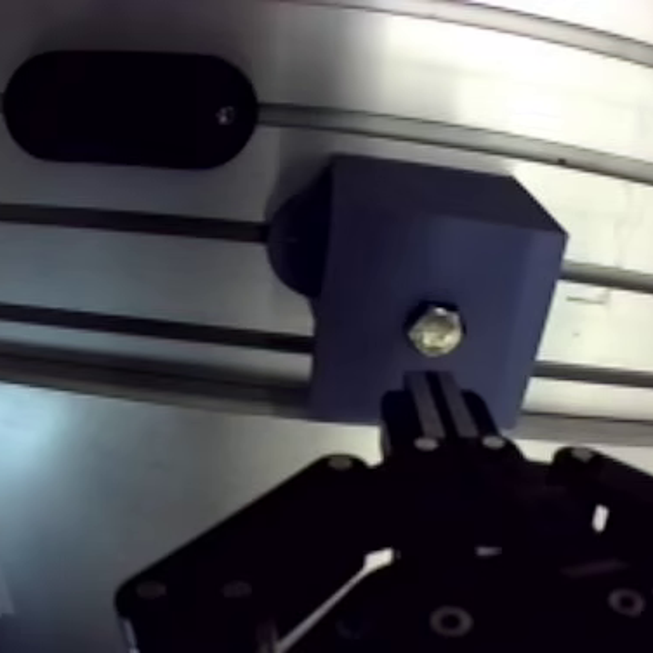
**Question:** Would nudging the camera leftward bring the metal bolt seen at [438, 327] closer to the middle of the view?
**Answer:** no

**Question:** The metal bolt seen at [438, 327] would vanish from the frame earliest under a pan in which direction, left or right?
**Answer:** left

